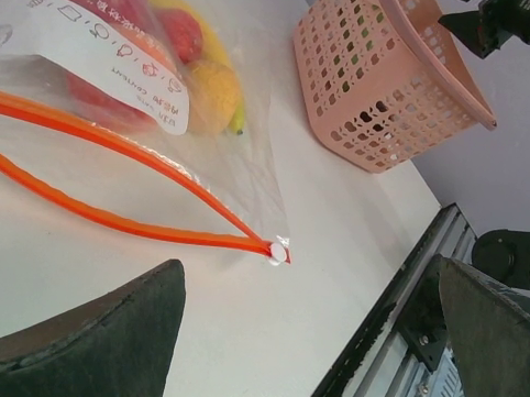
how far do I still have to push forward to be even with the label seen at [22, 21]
About 5.4 inches
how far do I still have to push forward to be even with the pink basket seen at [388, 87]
About 12.5 inches
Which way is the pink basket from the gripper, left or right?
Right
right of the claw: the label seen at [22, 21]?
Nope
